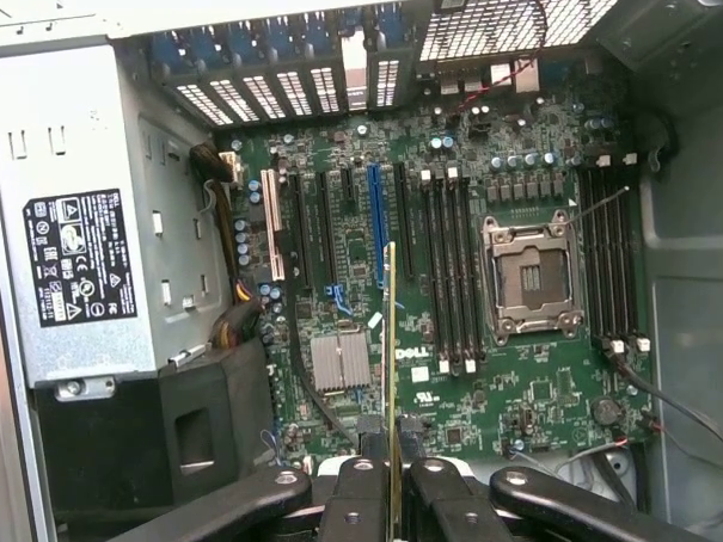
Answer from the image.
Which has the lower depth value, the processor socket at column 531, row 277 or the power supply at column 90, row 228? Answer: The power supply.
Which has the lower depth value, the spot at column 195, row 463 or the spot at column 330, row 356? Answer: The spot at column 195, row 463.
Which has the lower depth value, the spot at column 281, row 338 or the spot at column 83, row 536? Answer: The spot at column 83, row 536.
